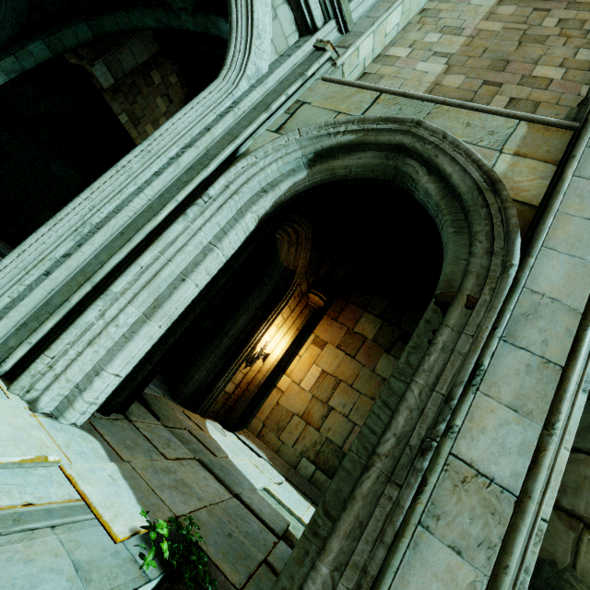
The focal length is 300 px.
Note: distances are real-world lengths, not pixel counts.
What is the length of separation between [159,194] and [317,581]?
4.09 meters

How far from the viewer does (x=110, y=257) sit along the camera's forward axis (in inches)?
132

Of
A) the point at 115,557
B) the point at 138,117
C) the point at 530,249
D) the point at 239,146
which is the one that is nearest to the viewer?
the point at 115,557

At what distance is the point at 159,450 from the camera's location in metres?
3.83

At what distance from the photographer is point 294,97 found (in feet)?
14.7

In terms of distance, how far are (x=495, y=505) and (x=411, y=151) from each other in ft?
11.8

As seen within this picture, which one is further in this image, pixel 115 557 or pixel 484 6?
pixel 484 6

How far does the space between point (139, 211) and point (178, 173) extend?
2.35 ft

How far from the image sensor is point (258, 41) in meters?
4.41

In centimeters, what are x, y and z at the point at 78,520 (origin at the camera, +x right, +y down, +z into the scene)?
(-148, 154, 202)

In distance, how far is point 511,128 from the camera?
3500 mm

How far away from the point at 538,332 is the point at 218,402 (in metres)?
7.16

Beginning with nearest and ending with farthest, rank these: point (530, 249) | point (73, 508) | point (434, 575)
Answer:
point (434, 575) < point (73, 508) < point (530, 249)

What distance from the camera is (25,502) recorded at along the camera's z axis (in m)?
1.86

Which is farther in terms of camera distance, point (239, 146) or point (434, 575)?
point (239, 146)

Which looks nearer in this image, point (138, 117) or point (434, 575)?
point (434, 575)

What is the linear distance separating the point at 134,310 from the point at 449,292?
126 inches

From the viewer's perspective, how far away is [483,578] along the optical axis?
1.70m

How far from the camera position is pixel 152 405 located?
16.4 ft

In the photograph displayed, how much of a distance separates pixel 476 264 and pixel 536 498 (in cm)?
179

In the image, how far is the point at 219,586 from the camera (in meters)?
2.42

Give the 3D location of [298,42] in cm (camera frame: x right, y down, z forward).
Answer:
(5, -418, 489)

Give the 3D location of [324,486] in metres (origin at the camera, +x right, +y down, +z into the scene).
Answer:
(0.72, 4.72, 7.27)
